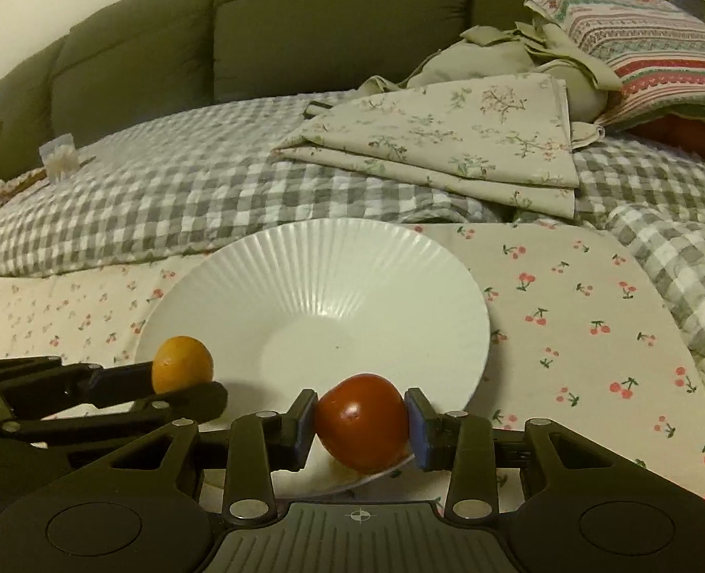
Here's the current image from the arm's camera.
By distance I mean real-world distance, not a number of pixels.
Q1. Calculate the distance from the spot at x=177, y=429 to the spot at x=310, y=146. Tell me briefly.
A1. It comes to 335 mm.

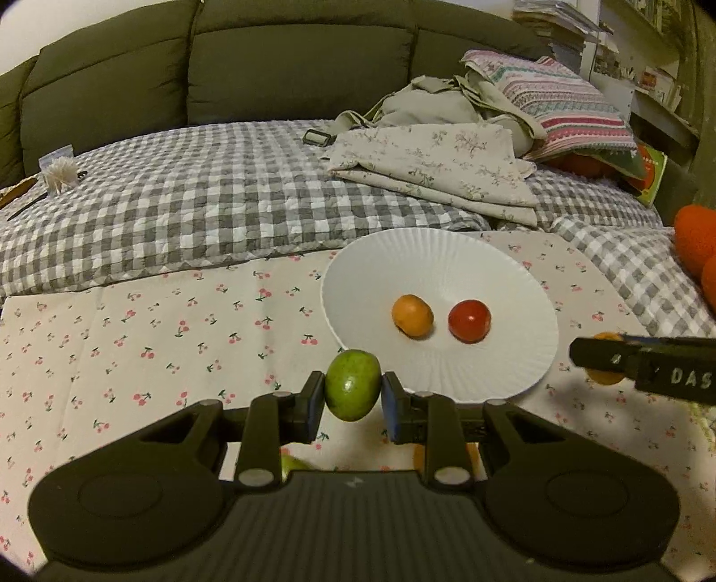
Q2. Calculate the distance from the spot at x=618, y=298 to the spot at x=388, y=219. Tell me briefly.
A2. It comes to 304 mm.

